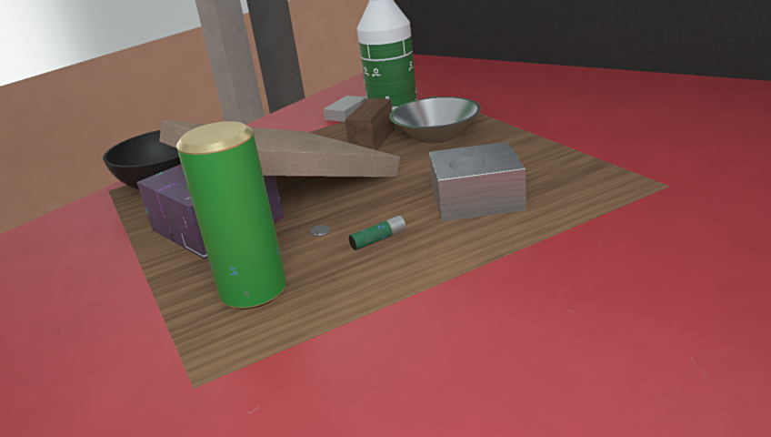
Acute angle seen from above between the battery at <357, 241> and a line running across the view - 32 degrees
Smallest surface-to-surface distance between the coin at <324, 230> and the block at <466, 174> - 10.0 cm
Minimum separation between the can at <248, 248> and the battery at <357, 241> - 6.5 cm
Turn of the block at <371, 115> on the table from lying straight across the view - 71 degrees
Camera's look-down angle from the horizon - 28 degrees
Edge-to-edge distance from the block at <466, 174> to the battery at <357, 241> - 3.4 cm
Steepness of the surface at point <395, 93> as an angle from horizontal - 90 degrees
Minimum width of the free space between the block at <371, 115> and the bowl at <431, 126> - 0.4 cm
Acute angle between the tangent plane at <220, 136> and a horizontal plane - 0 degrees
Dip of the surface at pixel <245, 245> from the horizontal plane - 90 degrees
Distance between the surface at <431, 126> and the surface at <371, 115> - 8.8 cm
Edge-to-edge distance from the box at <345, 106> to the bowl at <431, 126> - 8.6 cm
